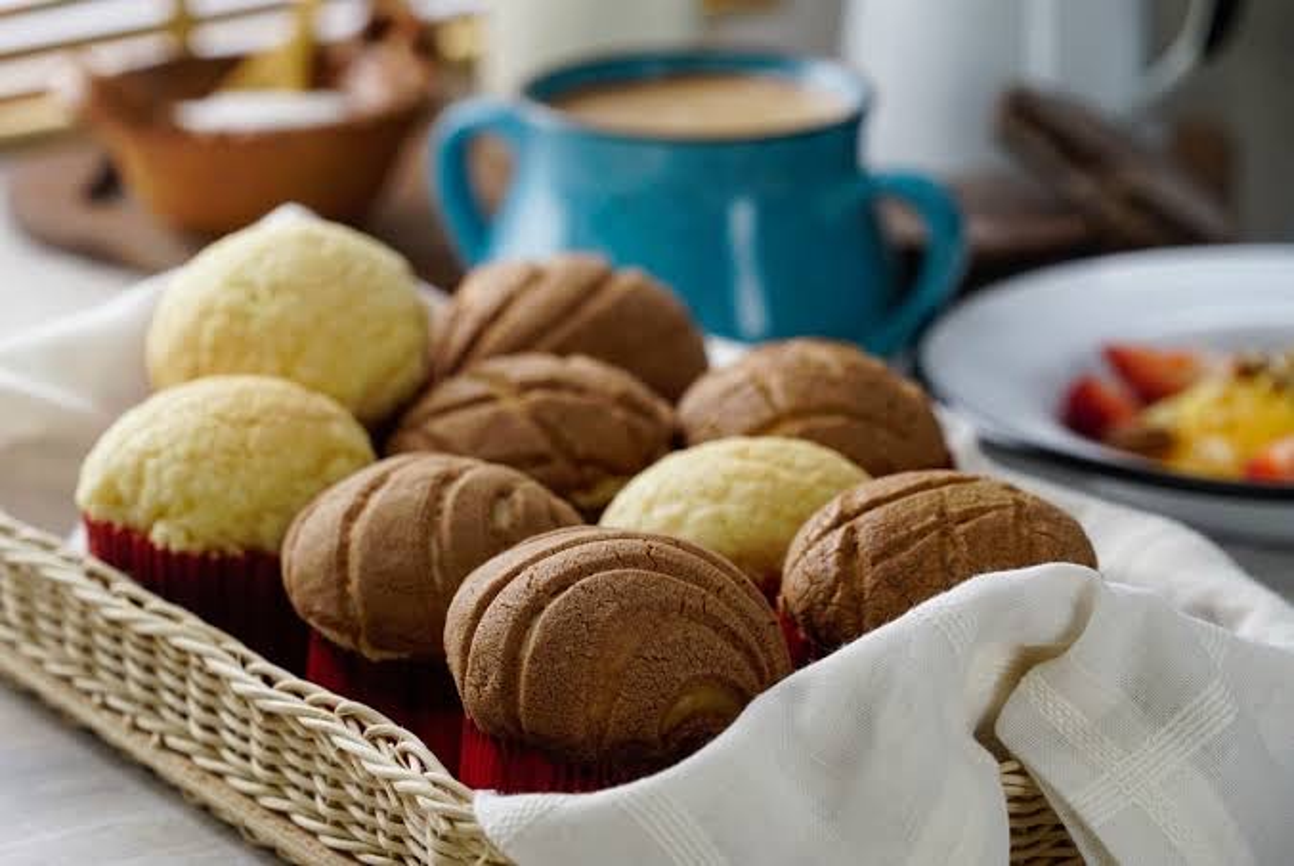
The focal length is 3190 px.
Q1. I want to know how far the blue ceramic mug at (708, 203) is from the camera.
1: 133.5 centimetres
2: 191.3 centimetres
3: 93.1 centimetres
A1. 3

Q2. What size is the chocolate concha at (610, 647) along its longest edge?
1: 3.3 centimetres
2: 31.0 centimetres
3: 14.7 centimetres
4: 6.9 centimetres
A2. 4

Q3. What is the real-world size of the blue ceramic mug at (708, 203) at its longest?
1: 45.2 centimetres
2: 16.0 centimetres
3: 26.9 centimetres
A3. 2

Q4. Which is nearest the camera out of the yellow concha at (218, 461) and the brown clay bowl at (251, 155)?
1: the yellow concha
2: the brown clay bowl
A4. 1

